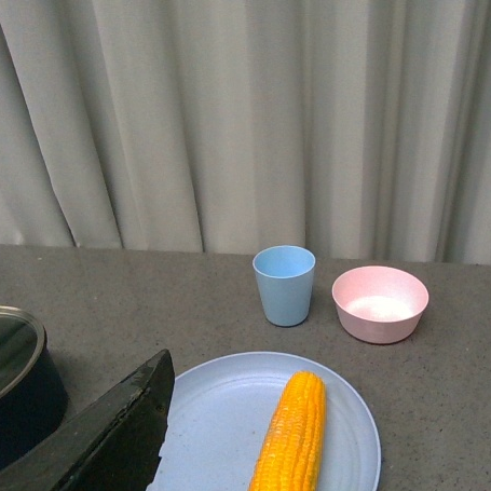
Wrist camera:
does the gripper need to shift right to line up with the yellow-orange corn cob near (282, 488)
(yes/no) No
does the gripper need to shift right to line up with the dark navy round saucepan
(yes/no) No
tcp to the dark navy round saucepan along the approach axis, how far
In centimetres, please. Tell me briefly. 17.8cm from the fingertips.
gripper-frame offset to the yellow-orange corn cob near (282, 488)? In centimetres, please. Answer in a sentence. You'd move 2.6cm left, 22.5cm down and 11.0cm forward.
